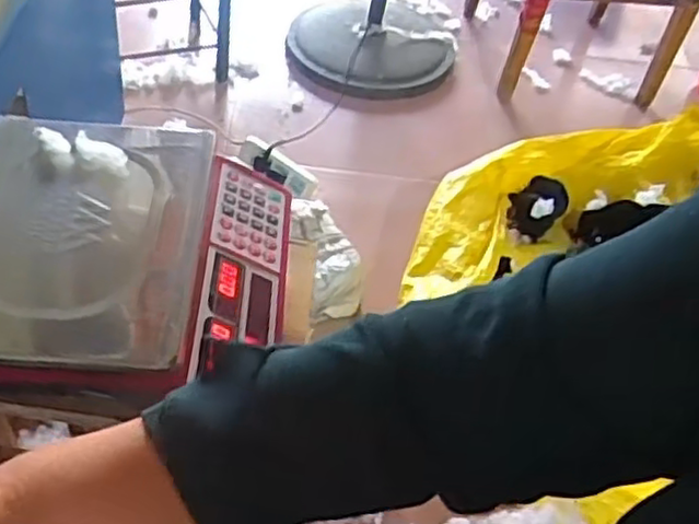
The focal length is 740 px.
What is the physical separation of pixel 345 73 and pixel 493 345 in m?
1.550

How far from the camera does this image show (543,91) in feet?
6.391

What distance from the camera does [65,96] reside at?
165.5cm

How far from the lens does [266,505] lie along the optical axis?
1.156 ft

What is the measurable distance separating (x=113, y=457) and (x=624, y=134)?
163.3cm

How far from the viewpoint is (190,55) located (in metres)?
1.710

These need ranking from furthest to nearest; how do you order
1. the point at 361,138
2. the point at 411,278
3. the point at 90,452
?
the point at 361,138 → the point at 411,278 → the point at 90,452

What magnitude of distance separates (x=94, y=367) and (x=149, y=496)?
261 millimetres

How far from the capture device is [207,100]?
169.3 centimetres

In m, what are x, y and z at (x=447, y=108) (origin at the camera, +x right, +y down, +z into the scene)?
(0.229, -0.364, 1.820)

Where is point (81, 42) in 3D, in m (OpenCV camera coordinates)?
(-0.599, -0.489, 1.620)

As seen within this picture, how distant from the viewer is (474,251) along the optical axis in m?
1.292

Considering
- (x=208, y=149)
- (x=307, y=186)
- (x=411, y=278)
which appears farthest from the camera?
(x=307, y=186)

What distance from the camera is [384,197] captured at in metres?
1.532

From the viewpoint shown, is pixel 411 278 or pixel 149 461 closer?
pixel 149 461

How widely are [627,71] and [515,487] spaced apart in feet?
6.253

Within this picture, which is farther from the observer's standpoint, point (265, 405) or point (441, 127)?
point (441, 127)

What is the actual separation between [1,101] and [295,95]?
0.655 meters

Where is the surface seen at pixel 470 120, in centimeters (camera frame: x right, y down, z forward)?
(28.3, -33.4, 182.1)

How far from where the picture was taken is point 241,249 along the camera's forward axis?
0.715 metres

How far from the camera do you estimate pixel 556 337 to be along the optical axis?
0.309 meters

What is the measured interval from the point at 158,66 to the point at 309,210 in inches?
24.29

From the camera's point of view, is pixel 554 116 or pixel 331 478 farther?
pixel 554 116
